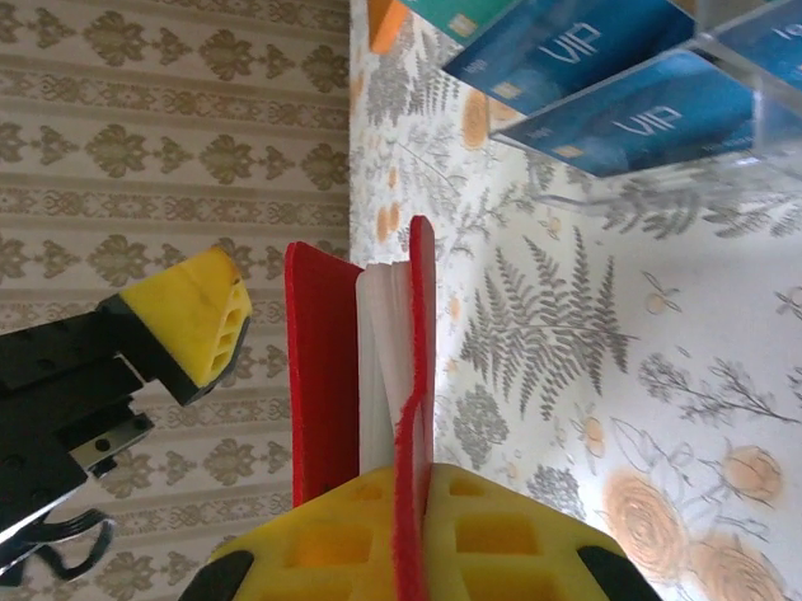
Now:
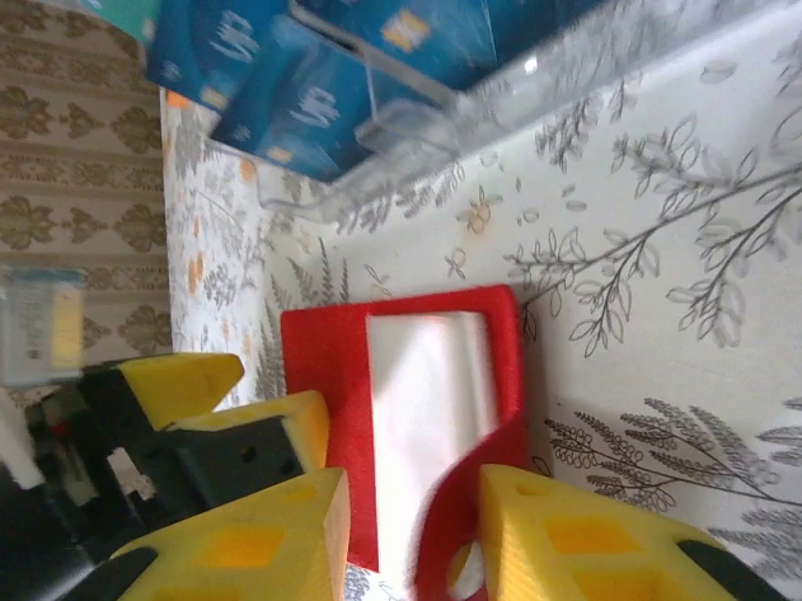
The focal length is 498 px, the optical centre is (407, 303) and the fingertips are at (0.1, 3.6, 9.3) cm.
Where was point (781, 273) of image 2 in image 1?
out of view
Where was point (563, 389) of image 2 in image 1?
out of view
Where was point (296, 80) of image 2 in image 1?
[647, 98]
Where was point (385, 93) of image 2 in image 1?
[771, 124]
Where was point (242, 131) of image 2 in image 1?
[542, 131]
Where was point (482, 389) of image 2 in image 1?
out of view
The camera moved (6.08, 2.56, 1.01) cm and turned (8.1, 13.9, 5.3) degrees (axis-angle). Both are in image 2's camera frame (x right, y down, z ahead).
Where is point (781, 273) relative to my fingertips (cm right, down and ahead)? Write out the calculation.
In image 1: out of view, so can't triangulate
Depth by eye: about 8.3 cm
Right of the camera = (x - centre x) * depth / focal length = (781 - 407) * 8.3 / 498 = 6.2 cm
Down from the camera = (y - centre y) * depth / focal length = (273 - 303) * 8.3 / 498 = -0.5 cm
Offset = (right, down, depth) - fingertips = (6.2, -0.5, 8.3) - (0.1, 3.6, 9.3) = (6.1, -4.1, -1.0) cm
Would closing now pinch that exact spot? no
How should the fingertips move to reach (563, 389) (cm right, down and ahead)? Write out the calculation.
In image 1: out of view, so can't triangulate
Depth by eye: about 12.2 cm
Right of the camera = (x - centre x) * depth / focal length = (563 - 407) * 12.2 / 498 = 3.8 cm
Down from the camera = (y - centre y) * depth / focal length = (389 - 303) * 12.2 / 498 = 2.1 cm
Offset = (right, down, depth) - fingertips = (3.8, 2.1, 12.2) - (0.1, 3.6, 9.3) = (3.7, -1.5, 2.9) cm
Would closing now pinch that exact spot? no
